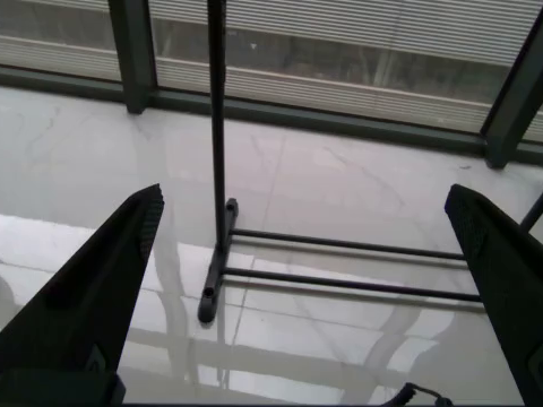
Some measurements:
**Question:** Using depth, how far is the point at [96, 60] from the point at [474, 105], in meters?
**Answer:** 1.56

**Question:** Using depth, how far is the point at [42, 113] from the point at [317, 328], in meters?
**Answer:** 1.29

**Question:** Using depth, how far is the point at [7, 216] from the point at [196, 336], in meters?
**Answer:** 0.64

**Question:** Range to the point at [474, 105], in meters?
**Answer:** 1.48

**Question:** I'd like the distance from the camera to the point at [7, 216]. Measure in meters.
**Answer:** 0.99

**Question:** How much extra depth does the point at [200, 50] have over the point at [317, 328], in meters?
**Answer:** 0.62

